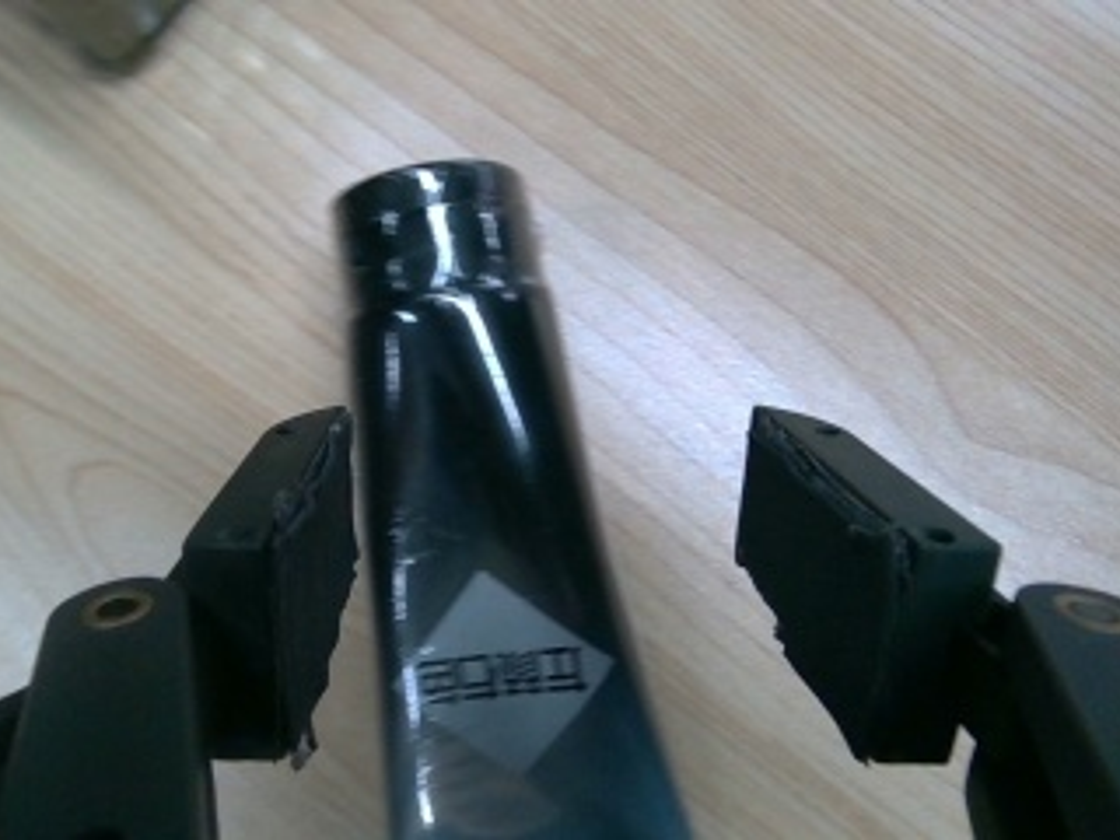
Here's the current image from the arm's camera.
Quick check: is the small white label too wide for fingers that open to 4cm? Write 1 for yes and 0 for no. 0
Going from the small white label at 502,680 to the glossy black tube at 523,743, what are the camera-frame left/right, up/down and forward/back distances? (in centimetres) right by 0.4cm, down by 1.1cm and back by 0.1cm
